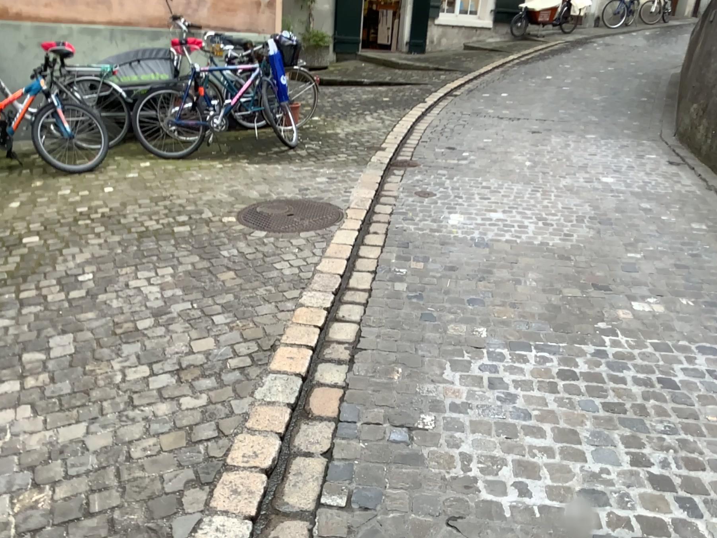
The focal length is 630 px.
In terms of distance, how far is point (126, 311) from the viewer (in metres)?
3.08

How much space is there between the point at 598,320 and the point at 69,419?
245 centimetres

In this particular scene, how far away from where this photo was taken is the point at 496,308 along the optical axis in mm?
3274

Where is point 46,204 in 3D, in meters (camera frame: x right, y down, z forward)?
(-2.43, -0.50, 4.88)

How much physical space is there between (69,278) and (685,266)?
361 centimetres

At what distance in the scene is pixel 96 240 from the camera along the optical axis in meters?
4.06

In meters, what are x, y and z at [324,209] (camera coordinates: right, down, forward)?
(-0.25, -0.42, 4.53)

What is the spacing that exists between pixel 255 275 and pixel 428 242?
1.22m

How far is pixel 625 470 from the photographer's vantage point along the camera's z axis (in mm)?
2165

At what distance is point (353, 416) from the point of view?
239cm

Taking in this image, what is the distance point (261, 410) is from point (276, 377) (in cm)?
23

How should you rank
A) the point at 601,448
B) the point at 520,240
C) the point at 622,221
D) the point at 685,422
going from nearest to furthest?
the point at 601,448, the point at 685,422, the point at 520,240, the point at 622,221

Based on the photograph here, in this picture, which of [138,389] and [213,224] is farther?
[213,224]

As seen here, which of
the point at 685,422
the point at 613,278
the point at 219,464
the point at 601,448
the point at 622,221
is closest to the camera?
the point at 219,464

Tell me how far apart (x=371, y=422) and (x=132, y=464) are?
2.78ft

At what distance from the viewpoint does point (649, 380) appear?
2685mm

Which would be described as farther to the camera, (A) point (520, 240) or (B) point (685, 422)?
(A) point (520, 240)

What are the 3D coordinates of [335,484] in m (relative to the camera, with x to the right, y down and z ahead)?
(-0.07, 0.70, 2.04)

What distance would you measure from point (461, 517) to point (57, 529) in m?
1.18

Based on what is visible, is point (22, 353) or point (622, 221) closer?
point (22, 353)

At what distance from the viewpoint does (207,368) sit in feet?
8.49

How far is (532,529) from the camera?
190 centimetres

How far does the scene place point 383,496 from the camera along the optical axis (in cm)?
200
